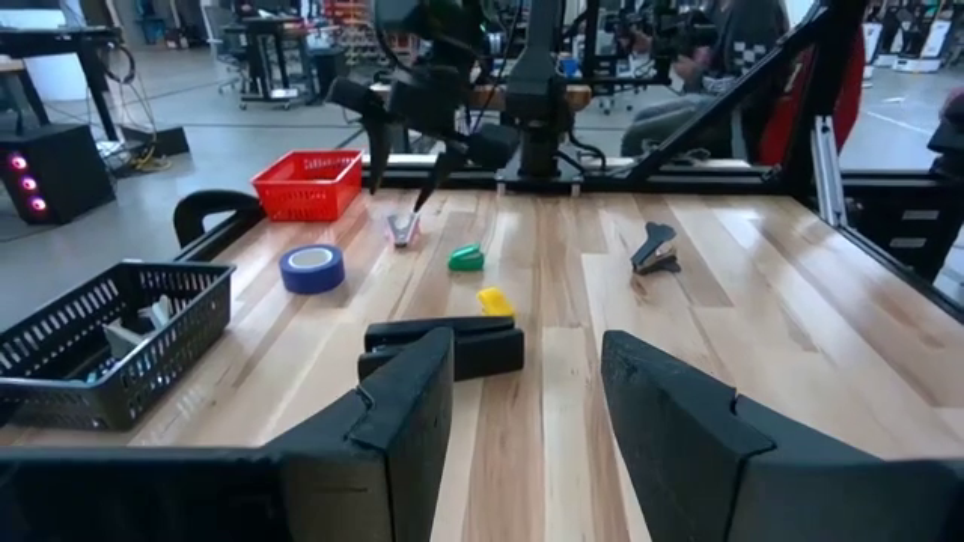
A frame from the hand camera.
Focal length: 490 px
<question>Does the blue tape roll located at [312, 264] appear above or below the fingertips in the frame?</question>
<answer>above</answer>
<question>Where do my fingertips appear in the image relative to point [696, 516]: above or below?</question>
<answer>above</answer>
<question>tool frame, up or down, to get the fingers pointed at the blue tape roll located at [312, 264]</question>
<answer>down</answer>
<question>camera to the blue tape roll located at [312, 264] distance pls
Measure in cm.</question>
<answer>about 48.1 cm</answer>
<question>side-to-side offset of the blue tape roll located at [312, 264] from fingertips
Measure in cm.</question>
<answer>18.2 cm left</answer>
